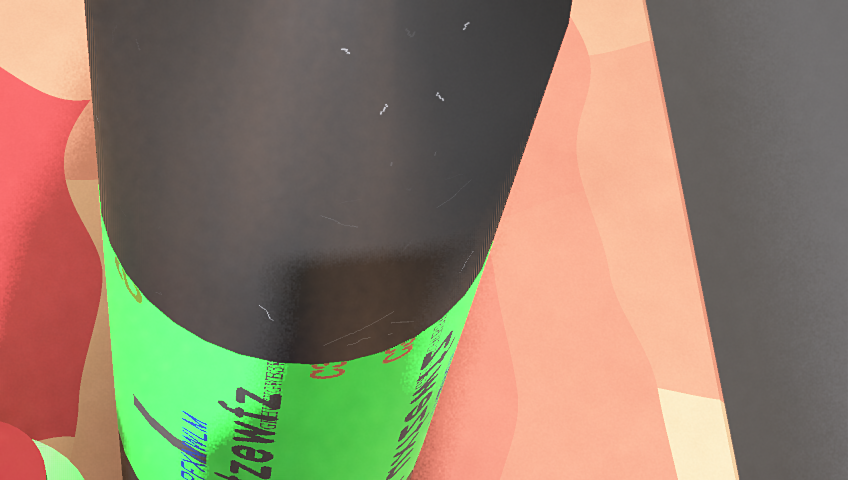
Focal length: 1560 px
Q: Would the spot at <334, 40> be more than 40 cm from the camera in this shot? True or false?
A: false
Q: Depth check: is the spot at <204, 94> in front of the spot at <341, 468> from the camera's point of view? True or false?
A: true
Q: Estimate depth: the spot at <402, 443>. Measure in centimetres.
A: 39.0 cm
Q: Please tell me the depth of the spot at <130, 473> as seen from the camera. Measure in centimetres.
A: 43.5 cm
Q: how far away is the spot at <360, 177> from the spot at <130, 473>
Measure in centimetres.
A: 20.2 cm
Q: Hey, which is nearer the camera, the spot at <438, 277> or the spot at <360, 177>?
A: the spot at <360, 177>
